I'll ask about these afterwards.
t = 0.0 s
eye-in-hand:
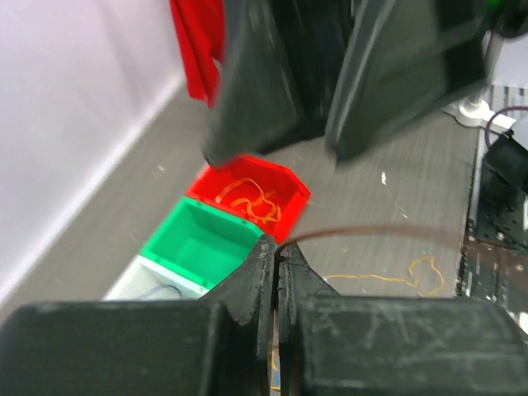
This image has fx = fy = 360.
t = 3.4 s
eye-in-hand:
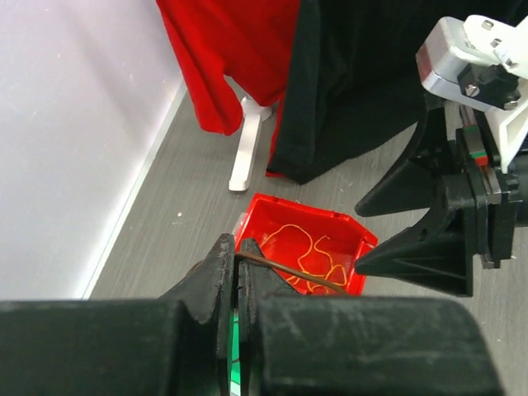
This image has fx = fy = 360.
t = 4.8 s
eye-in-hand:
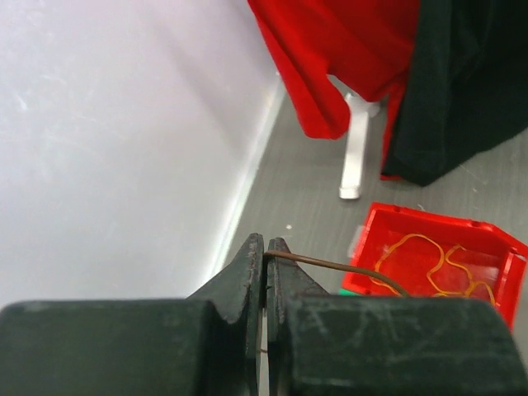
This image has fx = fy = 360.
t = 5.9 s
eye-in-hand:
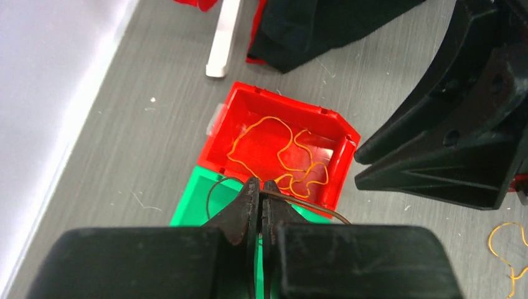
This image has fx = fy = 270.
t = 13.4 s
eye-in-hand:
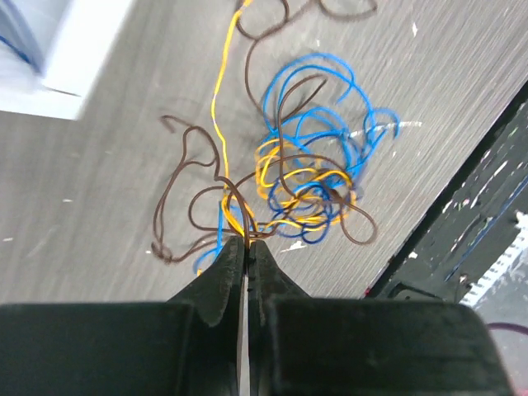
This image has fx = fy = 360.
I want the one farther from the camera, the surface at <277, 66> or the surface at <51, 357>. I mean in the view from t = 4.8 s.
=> the surface at <277, 66>
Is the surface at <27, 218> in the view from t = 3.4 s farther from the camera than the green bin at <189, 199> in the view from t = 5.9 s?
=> yes
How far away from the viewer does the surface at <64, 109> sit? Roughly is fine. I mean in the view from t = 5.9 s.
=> 440 millimetres
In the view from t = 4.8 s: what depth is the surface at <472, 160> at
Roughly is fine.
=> 502 millimetres
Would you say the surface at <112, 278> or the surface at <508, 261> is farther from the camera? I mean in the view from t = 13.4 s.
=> the surface at <508, 261>
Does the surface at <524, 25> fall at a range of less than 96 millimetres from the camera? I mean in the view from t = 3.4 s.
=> no
